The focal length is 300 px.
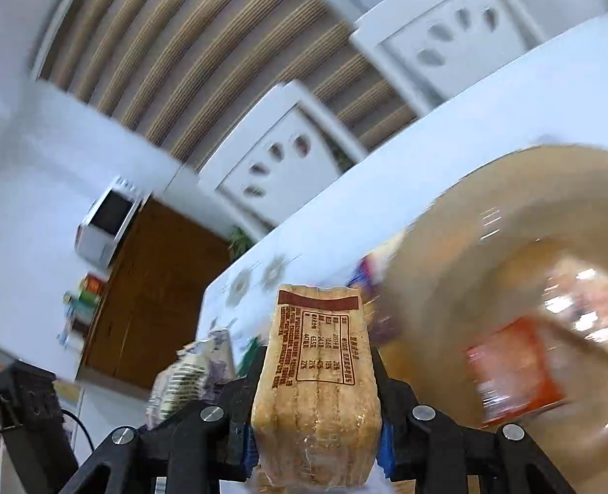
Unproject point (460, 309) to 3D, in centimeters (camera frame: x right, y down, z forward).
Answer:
(12.8, 4.8, 22.1)

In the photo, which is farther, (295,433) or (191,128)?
(191,128)

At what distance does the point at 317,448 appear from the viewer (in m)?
0.073

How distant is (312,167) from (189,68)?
1.193 metres

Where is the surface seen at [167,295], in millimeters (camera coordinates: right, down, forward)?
(-701, 237, 1429)

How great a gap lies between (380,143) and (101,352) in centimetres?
182.8

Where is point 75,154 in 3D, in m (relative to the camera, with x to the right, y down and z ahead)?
(-1.491, -0.651, 1.516)

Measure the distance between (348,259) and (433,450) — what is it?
34.4cm

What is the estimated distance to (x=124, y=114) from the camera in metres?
1.440

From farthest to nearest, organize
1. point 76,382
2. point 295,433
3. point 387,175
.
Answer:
1. point 76,382
2. point 387,175
3. point 295,433

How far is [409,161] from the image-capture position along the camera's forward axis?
40.5 centimetres

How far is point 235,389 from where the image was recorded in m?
0.091

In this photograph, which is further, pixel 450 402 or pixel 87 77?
pixel 87 77

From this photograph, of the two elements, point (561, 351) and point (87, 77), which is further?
point (87, 77)

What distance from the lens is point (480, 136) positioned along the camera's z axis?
323mm

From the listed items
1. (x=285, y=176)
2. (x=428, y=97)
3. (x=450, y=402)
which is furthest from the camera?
(x=285, y=176)

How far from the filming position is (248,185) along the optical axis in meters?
0.727

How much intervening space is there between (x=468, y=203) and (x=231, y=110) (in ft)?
5.271

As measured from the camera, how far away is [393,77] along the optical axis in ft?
1.596

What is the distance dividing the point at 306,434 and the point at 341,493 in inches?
9.00

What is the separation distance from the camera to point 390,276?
22.5 cm

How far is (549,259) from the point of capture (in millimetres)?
181

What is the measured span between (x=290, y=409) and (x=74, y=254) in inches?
75.56
